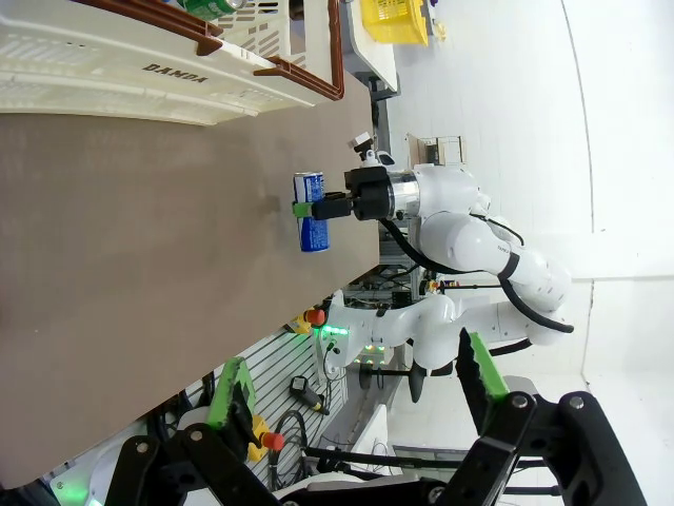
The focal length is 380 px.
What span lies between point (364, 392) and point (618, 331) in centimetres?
320.3

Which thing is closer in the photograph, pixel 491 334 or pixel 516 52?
pixel 491 334

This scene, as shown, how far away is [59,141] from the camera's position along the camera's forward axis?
29.0 cm

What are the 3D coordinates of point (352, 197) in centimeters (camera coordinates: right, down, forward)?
(2.3, -10.2, 63.0)

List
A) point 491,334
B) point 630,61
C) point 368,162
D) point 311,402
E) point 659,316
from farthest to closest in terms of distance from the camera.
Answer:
point 659,316 → point 630,61 → point 311,402 → point 491,334 → point 368,162

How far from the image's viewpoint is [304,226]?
2.112ft

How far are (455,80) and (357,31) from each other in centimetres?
333.2

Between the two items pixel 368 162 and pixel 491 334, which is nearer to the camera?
pixel 368 162

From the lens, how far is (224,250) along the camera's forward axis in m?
0.547

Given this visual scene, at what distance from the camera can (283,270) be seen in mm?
705

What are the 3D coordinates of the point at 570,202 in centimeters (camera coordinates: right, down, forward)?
(265.1, -64.0, 377.6)

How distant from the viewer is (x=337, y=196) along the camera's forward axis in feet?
2.051

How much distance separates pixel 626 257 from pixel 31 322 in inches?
194.08

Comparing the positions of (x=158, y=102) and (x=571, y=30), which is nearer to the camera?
(x=158, y=102)

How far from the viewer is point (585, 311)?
390.1cm

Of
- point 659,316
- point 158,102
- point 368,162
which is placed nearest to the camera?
point 158,102

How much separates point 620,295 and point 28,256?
5.015 meters

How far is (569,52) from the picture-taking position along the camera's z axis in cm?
337.8

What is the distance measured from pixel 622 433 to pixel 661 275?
1.956m

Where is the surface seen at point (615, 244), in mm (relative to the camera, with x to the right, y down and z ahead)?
(3217, -173, 3608)

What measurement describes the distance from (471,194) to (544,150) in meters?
3.944

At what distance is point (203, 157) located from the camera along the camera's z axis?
495mm

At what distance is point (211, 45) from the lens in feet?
0.722
